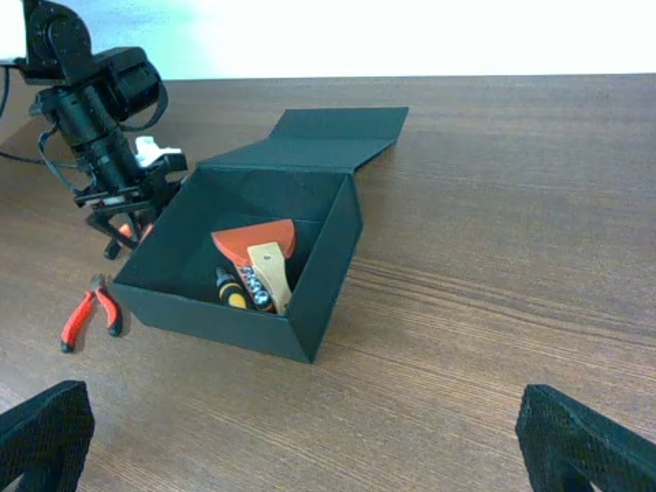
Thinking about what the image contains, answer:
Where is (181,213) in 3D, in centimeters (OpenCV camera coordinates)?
(-17.0, -3.7, 50.3)

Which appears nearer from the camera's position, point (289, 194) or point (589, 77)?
point (289, 194)

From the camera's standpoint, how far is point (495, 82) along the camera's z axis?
658 millimetres

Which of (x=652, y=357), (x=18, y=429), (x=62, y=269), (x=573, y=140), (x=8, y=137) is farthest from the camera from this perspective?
(x=8, y=137)

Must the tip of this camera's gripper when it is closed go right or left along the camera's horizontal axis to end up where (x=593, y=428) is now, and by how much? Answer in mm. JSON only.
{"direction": "right", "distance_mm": 49}

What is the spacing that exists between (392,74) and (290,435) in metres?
0.591

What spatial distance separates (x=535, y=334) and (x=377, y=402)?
148mm

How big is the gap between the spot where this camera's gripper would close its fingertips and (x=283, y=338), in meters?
0.305

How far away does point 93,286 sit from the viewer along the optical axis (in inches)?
21.16

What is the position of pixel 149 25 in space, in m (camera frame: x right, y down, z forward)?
(-0.353, -0.436, 0.850)

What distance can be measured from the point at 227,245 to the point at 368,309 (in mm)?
176

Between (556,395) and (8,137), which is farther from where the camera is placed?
(8,137)

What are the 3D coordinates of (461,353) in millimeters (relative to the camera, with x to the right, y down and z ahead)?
(115, 93, 392)

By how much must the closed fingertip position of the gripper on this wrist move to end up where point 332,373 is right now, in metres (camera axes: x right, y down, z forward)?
(0.009, 0.081, 0.308)

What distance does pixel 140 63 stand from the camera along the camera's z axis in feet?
1.598

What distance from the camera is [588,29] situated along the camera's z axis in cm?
58.9

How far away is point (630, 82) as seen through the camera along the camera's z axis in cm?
59.3

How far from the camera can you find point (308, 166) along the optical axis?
0.488m

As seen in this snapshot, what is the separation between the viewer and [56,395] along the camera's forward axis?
81mm

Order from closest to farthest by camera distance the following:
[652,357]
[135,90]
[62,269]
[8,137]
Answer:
1. [652,357]
2. [135,90]
3. [62,269]
4. [8,137]

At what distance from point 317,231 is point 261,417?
0.725 ft

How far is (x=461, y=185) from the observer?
53.0cm

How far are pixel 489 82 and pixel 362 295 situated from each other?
1.347 ft

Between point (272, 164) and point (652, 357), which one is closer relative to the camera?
point (652, 357)

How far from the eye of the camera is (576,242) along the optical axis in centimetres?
44.4

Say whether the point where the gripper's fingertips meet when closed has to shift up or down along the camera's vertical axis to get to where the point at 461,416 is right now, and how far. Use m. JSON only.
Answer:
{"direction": "down", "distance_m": 0.100}

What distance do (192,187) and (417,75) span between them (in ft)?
1.374
